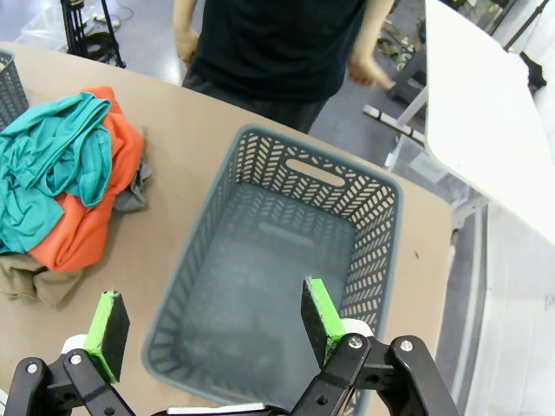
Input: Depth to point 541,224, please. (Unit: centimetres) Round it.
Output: 65 centimetres.
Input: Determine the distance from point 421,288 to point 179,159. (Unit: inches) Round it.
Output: 17 inches.
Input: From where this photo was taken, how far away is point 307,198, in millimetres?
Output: 467 millimetres.
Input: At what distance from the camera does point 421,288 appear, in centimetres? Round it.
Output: 47 centimetres.
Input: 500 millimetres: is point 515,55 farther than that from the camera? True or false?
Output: True.
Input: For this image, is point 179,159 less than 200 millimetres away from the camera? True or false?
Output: False.
